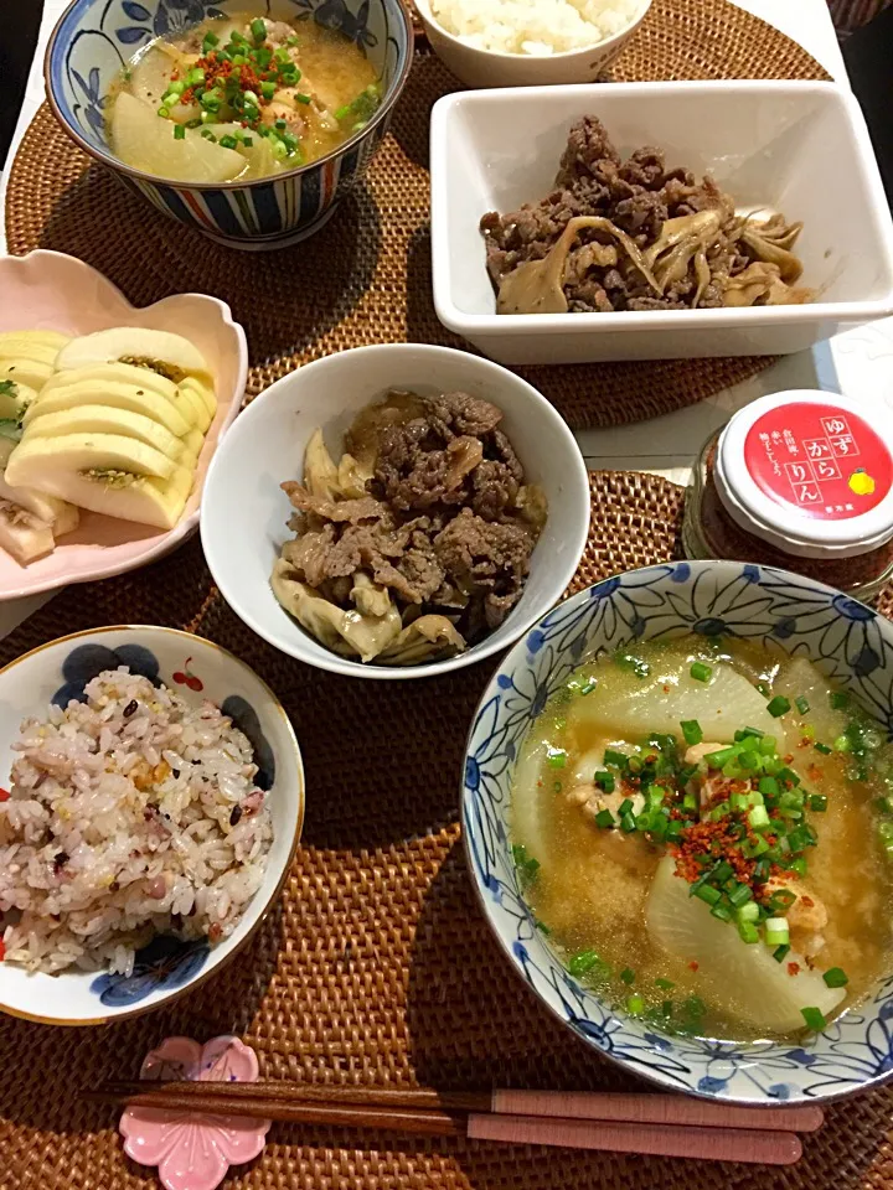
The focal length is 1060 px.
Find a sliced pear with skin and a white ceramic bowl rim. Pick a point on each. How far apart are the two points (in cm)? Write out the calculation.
Sliced pear with skin: at (82, 458), depth ≈ 38.1 cm
White ceramic bowl rim: at (488, 641), depth ≈ 35.3 cm
Difference across the image ≈ 15.8 cm
Depth difference = 38.1 - 35.3 = 2.8 cm
Total distance = √(difference across the image² + depth difference²) = √(15.8² + 2.8²) = 16.0 cm
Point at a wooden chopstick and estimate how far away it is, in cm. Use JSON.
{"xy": [470, 1117], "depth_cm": 32.4}
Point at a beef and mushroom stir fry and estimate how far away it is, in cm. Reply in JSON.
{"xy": [635, 241], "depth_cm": 43.1}
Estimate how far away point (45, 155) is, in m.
0.50
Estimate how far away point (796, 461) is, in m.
0.35
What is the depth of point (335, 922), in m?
0.36
